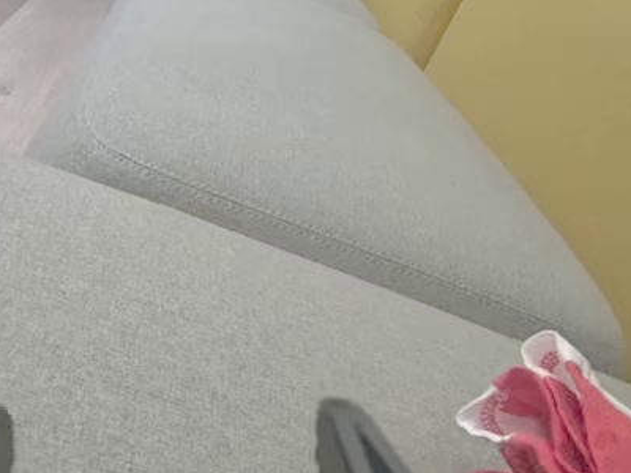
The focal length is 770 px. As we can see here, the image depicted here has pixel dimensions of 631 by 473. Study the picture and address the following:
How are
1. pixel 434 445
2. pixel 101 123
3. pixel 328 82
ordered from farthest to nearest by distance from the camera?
pixel 328 82 → pixel 101 123 → pixel 434 445

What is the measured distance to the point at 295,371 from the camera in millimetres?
331

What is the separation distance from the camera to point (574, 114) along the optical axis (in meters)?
1.103

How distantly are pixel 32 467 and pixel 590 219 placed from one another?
0.847 meters

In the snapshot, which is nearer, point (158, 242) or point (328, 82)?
point (158, 242)

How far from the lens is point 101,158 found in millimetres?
597

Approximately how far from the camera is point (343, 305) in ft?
1.393

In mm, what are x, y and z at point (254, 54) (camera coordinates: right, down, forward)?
(-69, -198, 890)

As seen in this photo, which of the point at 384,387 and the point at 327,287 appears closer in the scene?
the point at 384,387

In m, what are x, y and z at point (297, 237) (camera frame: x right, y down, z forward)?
(-0.015, 0.001, 0.633)

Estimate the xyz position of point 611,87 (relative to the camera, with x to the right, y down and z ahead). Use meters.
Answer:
(0.350, -0.174, 1.053)

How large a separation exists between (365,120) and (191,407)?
0.601m

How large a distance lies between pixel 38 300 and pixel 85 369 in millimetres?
44

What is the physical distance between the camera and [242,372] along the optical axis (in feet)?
1.022

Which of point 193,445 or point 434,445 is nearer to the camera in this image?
point 193,445

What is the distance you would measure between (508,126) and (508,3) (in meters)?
0.300

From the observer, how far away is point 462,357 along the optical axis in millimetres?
432

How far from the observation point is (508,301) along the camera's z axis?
688 mm

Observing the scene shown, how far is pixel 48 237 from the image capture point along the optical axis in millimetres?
345

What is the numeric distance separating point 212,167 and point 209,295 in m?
0.276

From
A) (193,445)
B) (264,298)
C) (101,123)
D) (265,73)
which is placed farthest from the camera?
(265,73)

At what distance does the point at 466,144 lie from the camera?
1015 millimetres

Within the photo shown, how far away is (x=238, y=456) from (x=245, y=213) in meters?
0.364
